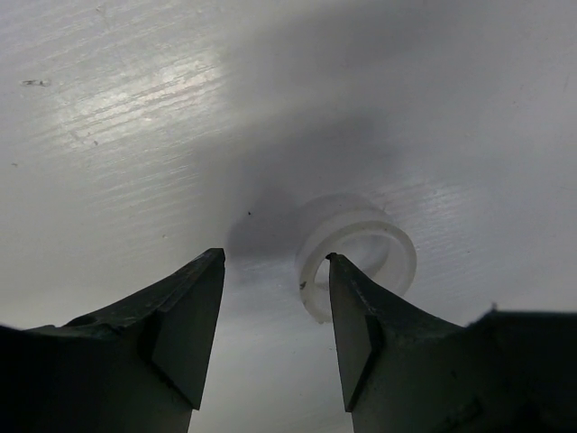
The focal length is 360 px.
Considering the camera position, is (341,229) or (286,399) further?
(286,399)

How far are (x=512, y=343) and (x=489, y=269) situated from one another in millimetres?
162

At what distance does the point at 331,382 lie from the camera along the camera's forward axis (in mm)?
196

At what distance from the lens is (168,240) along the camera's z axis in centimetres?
15.7

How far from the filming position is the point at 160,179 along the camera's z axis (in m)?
0.147

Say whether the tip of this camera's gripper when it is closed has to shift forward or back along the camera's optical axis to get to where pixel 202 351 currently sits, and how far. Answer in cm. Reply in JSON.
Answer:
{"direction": "back", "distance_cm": 3.6}

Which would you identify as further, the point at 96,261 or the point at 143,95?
the point at 96,261

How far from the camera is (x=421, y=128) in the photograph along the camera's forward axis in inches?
5.83

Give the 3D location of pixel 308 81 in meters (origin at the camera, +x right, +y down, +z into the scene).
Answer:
(0.008, -0.054, 0.138)

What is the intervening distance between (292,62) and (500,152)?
99mm

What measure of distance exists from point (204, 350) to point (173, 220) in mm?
61

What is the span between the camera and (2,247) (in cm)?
15.2

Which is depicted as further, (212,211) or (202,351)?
(212,211)

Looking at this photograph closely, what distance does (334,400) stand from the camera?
0.660ft

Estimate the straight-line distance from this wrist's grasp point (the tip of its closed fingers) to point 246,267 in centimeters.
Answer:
2.1

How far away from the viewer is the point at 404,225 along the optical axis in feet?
0.538

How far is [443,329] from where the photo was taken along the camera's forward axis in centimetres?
7.0

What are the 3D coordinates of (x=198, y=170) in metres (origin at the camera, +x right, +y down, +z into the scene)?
(-0.037, -0.021, 0.147)

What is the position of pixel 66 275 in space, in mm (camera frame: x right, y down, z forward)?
(-101, 25, 159)

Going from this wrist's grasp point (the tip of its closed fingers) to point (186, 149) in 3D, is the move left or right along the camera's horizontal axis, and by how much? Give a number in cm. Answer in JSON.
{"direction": "left", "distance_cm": 3.6}

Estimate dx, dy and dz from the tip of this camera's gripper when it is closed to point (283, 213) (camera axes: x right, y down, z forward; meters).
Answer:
(0.004, -0.019, 0.007)

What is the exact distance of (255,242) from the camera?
0.161m

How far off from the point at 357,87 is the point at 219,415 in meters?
0.185

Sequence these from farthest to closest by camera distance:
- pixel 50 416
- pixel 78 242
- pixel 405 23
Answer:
pixel 78 242 > pixel 405 23 > pixel 50 416

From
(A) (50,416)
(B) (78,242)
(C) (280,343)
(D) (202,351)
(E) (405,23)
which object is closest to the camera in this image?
(A) (50,416)

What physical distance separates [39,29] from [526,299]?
249 mm
